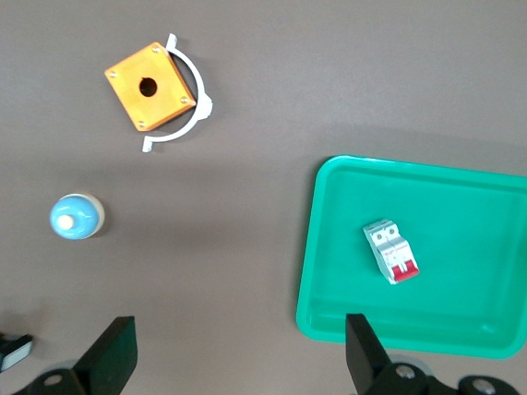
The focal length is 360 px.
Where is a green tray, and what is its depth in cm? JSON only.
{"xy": [478, 229], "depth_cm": 50.2}
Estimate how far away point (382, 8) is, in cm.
45.0
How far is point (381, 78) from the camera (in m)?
0.47
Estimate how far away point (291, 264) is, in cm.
51.1
